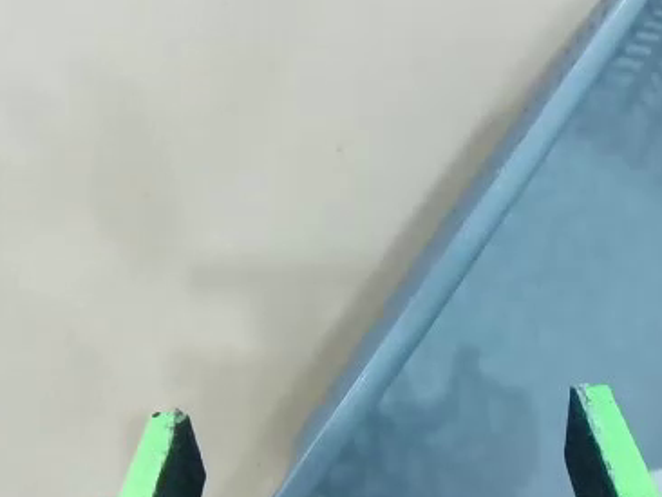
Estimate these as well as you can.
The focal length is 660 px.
> what depth is point [431, 174] at
(A) 10 inches (B) 28 inches (C) 17 inches
(A)
> So how far away from us is point [290, 487] in this picture?
(A) 12 inches (B) 7 inches (C) 5 inches
(C)
> Let me know the depth of point [42, 145].
(A) 10 inches (B) 5 inches
(A)
